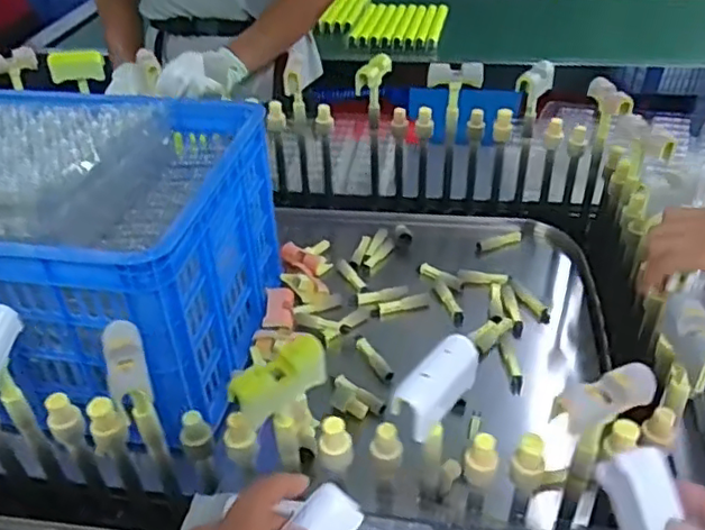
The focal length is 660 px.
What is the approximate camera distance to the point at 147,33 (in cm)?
134.8

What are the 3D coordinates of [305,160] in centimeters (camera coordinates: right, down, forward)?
(-7.4, -16.8, 105.9)

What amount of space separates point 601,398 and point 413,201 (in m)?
0.67

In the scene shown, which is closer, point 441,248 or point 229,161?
point 229,161

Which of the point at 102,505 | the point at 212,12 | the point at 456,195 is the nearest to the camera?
the point at 102,505

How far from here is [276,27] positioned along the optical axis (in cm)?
125.5

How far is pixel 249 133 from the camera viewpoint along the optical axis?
2.563ft

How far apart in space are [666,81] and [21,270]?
6.935ft

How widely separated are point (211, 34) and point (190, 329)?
2.696 ft

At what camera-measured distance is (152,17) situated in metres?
1.36

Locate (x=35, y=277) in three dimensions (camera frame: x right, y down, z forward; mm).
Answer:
(-294, 12, 615)

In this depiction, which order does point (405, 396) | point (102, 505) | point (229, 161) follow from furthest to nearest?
point (229, 161), point (102, 505), point (405, 396)

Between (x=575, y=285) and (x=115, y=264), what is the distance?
65.2cm

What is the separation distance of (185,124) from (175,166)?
0.174 feet

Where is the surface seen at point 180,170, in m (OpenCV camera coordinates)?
(-0.211, -0.116, 0.811)

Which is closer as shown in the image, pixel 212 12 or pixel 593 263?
pixel 593 263

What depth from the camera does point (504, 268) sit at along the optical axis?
102.7 centimetres

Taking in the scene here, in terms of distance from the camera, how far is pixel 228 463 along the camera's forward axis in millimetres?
551

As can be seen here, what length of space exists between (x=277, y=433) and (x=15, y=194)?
342 millimetres

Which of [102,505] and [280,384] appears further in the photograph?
[102,505]

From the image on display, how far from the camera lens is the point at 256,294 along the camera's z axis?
876 mm

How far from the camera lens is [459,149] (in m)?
1.02

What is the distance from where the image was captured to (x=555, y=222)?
105.1 cm
